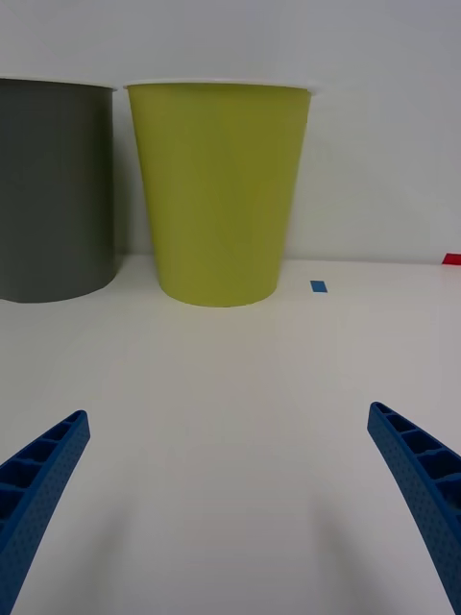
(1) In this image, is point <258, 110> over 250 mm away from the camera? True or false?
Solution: True
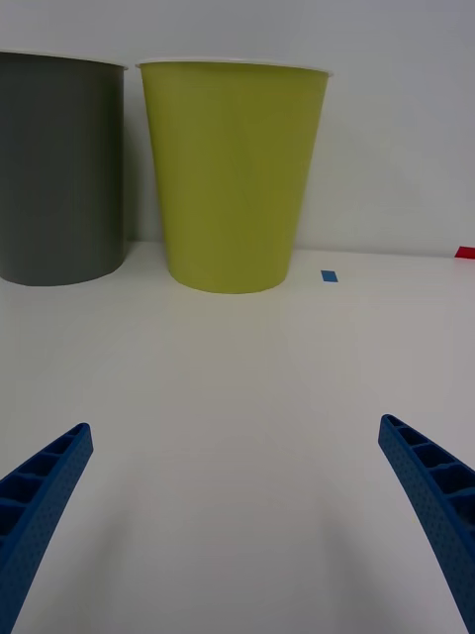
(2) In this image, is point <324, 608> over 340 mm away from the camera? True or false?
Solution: False
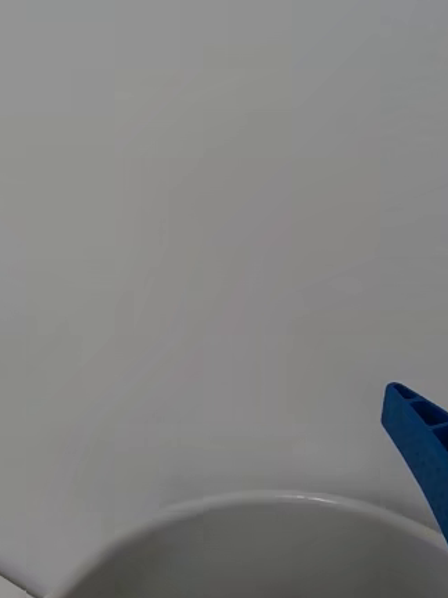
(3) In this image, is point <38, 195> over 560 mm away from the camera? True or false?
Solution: False
